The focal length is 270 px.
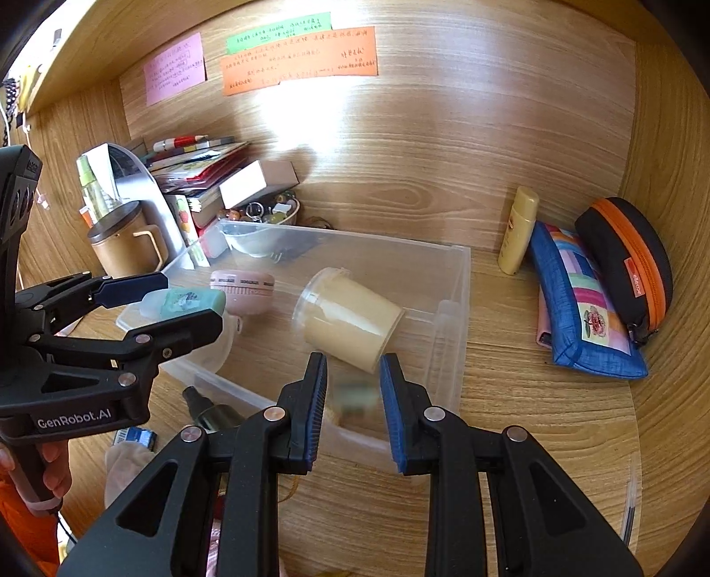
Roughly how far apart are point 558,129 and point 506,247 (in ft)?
0.528

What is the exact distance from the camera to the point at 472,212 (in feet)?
1.001

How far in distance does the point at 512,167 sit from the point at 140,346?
358mm

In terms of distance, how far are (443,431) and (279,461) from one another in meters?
0.046

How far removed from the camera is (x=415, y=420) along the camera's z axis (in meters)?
0.075

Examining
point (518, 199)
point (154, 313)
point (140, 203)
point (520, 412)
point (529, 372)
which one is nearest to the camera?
point (154, 313)

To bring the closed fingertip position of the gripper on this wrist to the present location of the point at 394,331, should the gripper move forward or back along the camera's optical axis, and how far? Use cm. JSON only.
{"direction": "forward", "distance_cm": 5.0}

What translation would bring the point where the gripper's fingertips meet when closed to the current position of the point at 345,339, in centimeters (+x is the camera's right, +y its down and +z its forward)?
(-0.5, -0.7, 5.3)

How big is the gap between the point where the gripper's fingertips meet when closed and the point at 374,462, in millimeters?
78

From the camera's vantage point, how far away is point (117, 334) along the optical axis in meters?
0.254

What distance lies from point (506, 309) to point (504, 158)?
170 mm

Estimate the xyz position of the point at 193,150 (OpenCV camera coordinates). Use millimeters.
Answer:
(-210, -194, 286)

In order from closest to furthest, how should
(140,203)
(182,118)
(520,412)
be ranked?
(520,412) < (140,203) < (182,118)

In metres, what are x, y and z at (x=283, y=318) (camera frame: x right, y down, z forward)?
(-0.066, 0.022, 0.264)

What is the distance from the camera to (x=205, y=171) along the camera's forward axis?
256 millimetres

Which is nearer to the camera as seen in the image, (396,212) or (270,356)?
(270,356)

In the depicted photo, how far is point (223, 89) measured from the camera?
265 millimetres

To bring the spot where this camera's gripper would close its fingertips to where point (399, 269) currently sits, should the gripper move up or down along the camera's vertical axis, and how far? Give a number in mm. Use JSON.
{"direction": "up", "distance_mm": 59}

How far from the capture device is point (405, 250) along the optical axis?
0.219 metres

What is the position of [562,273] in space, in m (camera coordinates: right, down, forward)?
(0.194, -0.020, 0.195)

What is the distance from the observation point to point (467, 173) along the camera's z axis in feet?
0.904

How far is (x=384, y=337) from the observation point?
175mm

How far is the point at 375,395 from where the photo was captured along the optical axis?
0.200 metres

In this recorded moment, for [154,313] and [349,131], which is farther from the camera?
[349,131]

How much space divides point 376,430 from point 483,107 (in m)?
0.325

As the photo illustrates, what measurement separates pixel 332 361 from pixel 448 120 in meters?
0.274

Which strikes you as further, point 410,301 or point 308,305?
point 410,301
